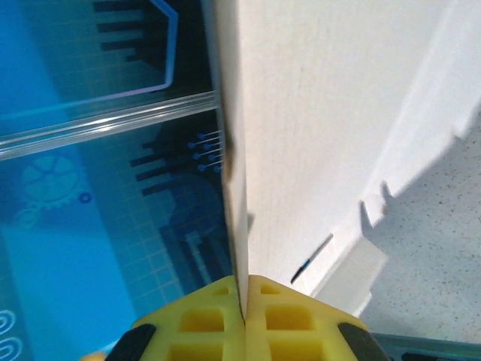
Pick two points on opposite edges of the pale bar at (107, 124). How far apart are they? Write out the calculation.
Physical span ≈ 5.7 cm
Edge pixels: (105, 112), (110, 134)
Apparent span = sqrt((110 - 105)^2 + (134 - 112)^2) = 23 px
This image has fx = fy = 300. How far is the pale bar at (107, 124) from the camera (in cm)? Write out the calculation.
Depth = focal length * physical span / apparent span = 300 * 5.7 / 23 = 74.3 cm
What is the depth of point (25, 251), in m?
0.623
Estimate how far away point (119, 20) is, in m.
0.553
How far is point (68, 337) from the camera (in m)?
0.583
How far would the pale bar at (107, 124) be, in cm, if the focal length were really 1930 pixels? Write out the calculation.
Depth = focal length * physical span / apparent span = 1930 * 5.7 / 23 = 478.3 cm
